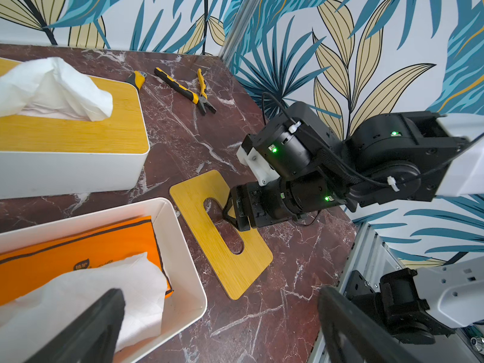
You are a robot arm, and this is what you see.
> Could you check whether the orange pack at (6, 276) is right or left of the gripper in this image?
left
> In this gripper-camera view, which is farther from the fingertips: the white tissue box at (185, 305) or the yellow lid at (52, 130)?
yellow lid
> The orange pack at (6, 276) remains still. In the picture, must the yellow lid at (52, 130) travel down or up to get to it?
down
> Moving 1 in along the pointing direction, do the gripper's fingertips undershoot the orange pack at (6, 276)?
yes
